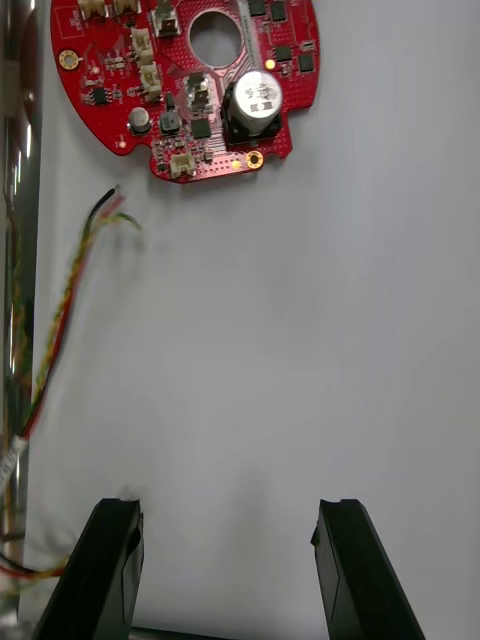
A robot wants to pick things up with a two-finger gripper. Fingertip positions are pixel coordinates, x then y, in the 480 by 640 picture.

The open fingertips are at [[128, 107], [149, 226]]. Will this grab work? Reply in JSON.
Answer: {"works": false, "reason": "misses"}

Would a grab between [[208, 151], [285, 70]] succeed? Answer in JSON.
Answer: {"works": true}

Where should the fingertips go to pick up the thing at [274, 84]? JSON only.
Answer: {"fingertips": [[248, 56], [253, 169]]}

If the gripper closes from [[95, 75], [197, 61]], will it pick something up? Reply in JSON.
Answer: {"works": true}

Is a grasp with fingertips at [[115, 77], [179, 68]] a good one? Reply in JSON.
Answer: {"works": true}

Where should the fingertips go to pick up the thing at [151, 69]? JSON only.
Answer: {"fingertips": [[84, 78], [207, 60]]}

